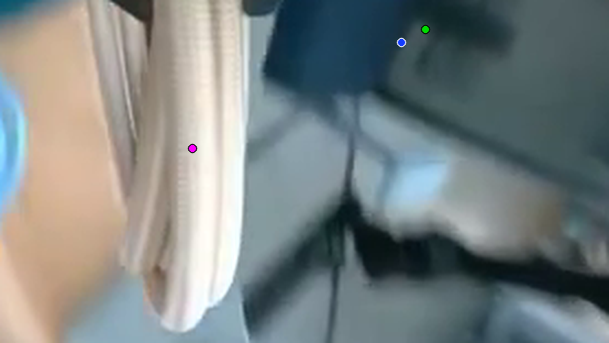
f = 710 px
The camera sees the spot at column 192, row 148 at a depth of 0.10 m.
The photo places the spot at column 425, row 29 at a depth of 1.60 m.
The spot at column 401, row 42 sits 1.61 m from the camera.
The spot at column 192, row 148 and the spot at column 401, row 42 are 1.56 m apart.
